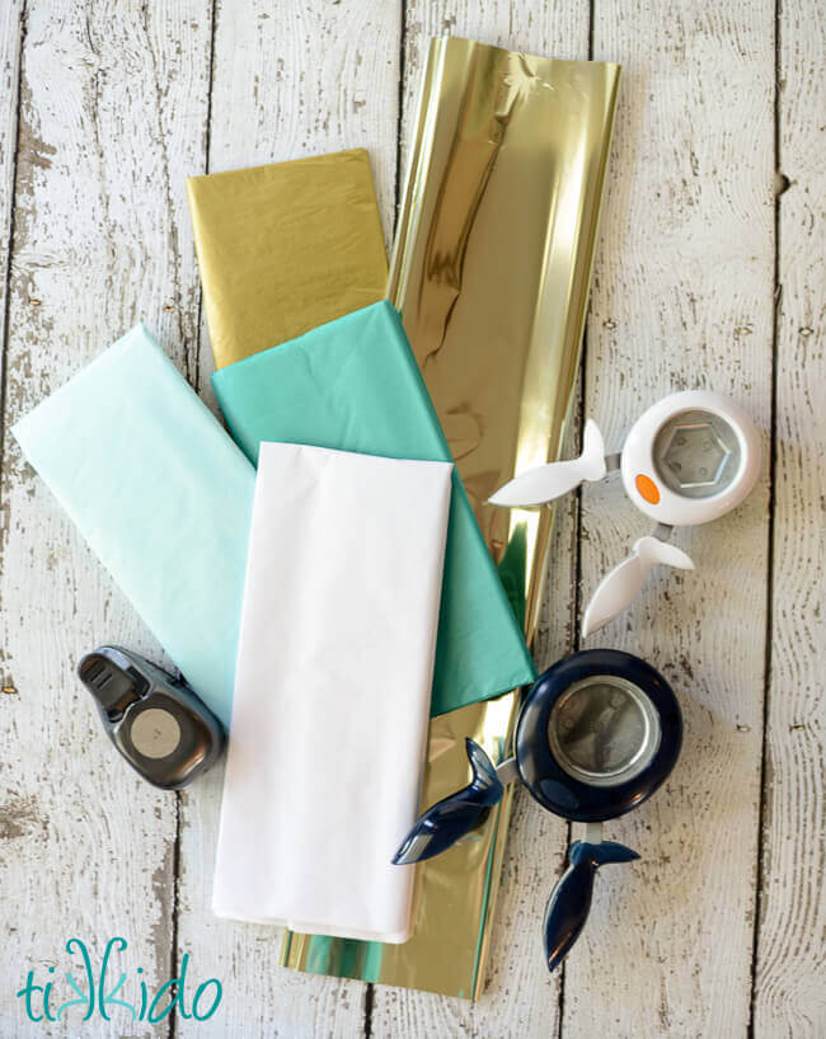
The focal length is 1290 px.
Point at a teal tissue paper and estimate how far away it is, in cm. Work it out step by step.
Location: (395, 423)
Opposite edges: (300, 339), (514, 686)
Apparent span = √((514 − 300)² + (686 − 339)²) = 408 px
True span ≈ 21.8 cm
Depth = focal length × true span ÷ apparent span = 1290 × 21.8 ÷ 408 = 68.9 cm
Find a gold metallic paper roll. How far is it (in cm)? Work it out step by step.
Location: (489, 404)
Opposite edges: (436, 991), (520, 53)
Apparent span = √((520 − 436)² + (991 − 53)²) = 942 px
True span ≈ 50.7 cm
Depth = focal length × true span ÷ apparent span = 1290 × 50.7 ÷ 942 = 69.4 cm
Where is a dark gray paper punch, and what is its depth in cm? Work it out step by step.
Location: (151, 717)
Opposite edges: (90, 653), (203, 771)
Apparent span = √((203 − 90)² + (771 − 653)²) = 163 px
True span ≈ 8.5 cm
Depth = focal length × true span ÷ apparent span = 1290 × 8.5 ÷ 163 = 67.3 cm
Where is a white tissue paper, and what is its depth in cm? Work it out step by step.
Location: (332, 691)
Opposite edges: (309, 931), (355, 455)
Apparent span = √((355 − 309)² + (931 − 455)²) = 478 px
True span ≈ 25.4 cm
Depth = focal length × true span ÷ apparent span = 1290 × 25.4 ÷ 478 = 68.5 cm
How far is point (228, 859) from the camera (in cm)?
68.8
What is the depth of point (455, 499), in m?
0.690
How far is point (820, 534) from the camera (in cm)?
69.0
